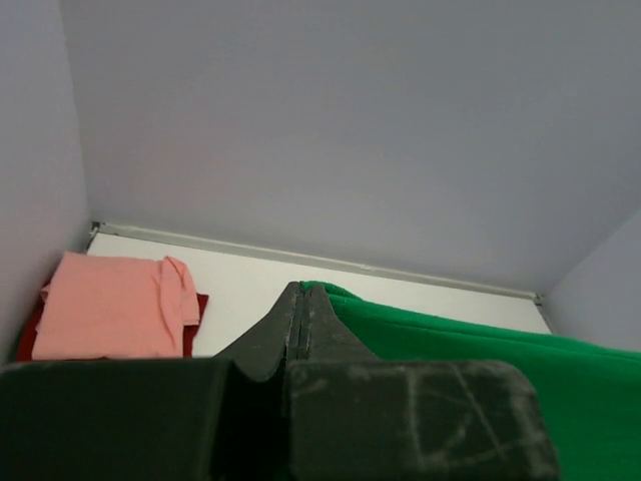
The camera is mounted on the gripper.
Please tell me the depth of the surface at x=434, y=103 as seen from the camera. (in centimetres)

69

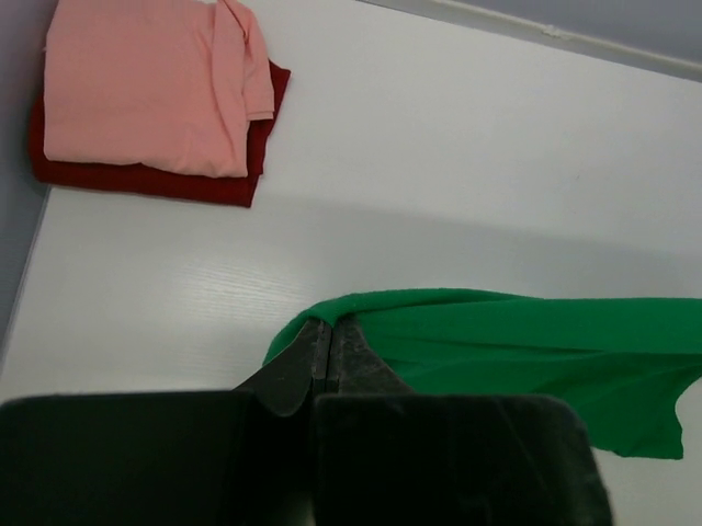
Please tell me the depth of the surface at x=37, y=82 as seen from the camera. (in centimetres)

47

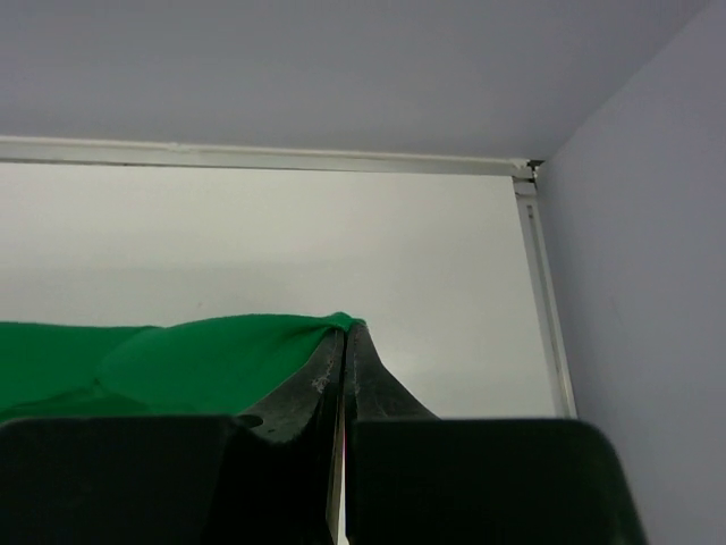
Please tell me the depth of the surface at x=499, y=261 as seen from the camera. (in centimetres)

65

